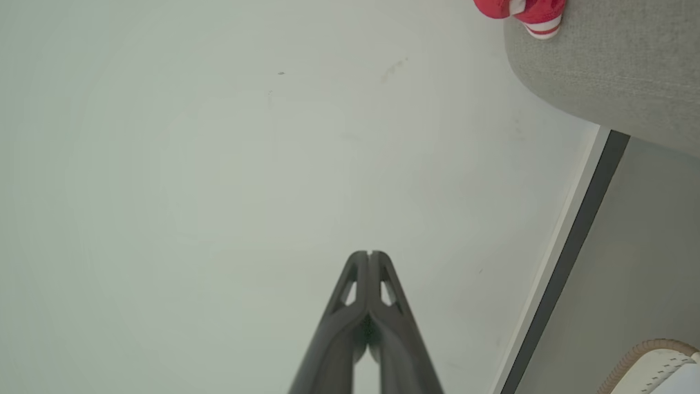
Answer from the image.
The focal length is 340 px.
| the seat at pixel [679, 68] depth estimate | 168mm |
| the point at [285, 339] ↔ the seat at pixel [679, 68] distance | 749mm |
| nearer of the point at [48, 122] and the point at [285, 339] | the point at [48, 122] |
